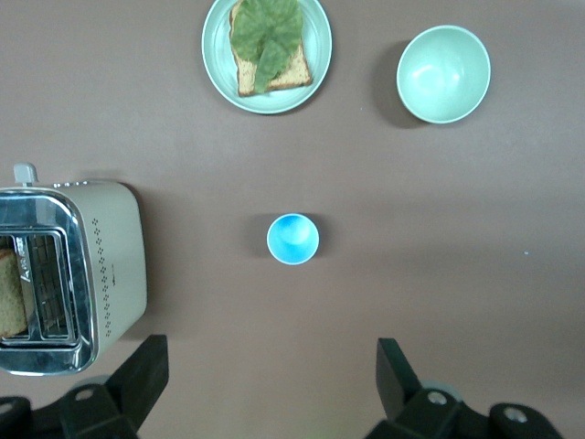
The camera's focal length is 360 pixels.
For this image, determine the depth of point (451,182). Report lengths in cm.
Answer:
Around 58.9 cm.
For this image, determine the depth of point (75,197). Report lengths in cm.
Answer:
Around 44.7 cm.
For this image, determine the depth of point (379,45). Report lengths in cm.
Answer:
Around 55.5 cm.
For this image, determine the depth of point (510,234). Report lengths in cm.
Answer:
Around 60.2 cm.
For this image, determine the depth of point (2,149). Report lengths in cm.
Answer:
Around 59.5 cm.
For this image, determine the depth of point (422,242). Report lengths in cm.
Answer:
Around 60.8 cm.
